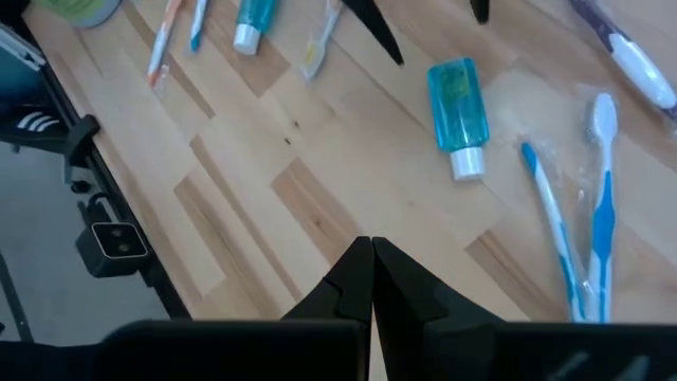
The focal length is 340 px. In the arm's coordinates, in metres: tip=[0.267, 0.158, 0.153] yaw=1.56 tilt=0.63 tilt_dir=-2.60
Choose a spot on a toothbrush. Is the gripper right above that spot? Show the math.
Toothbrush: at (636, 64)
Going straight down, the gripper lands at: (430, 248)
Error right in the picture ≈ 0.138 m
Error up in the picture ≈ 0.119 m
Picture right, in the arm's axes = (cos(yaw), sin(yaw)) = (cos(1.56), sin(1.56)) = (0.011, 1.000)
Picture up, in the arm's axes = (-sin(yaw), cos(yaw)) = (-1.000, 0.011)
Move = error right × picture right + error up × picture up = 0.138 × (0.011, 1.000) + 0.119 × (-1.000, 0.011) = (-0.117, 0.139) m
Goal = tip + move = (0.267, 0.158) + (-0.117, 0.139) = (0.150, 0.297) m
Length of the move = √((-0.117)² + 0.139²) = 0.182 m
Lined up (within 0.02 m)? 0.182 ≥ 0.02, so no
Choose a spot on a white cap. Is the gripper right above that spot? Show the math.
White cap: at (467, 158)
Going straight down, the gripper lands at: (430, 248)
Error right in the picture ≈ 0.030 m
Error up in the picture ≈ 0.064 m
Picture right, in the arm's axes = (cos(yaw), sin(yaw)) = (cos(1.56), sin(1.56)) = (0.011, 1.000)
Picture up, in the arm's axes = (-sin(yaw), cos(yaw)) = (-1.000, 0.011)
Move = error right × picture right + error up × picture up = 0.030 × (0.011, 1.000) + 0.064 × (-1.000, 0.011) = (-0.064, 0.031) m
Goal = tip + move = (0.267, 0.158) + (-0.064, 0.031) = (0.203, 0.189) m
Length of the move = √((-0.064)² + 0.031²) = 0.071 m
Lined up (within 0.02 m)? 0.071 ≥ 0.02, so no
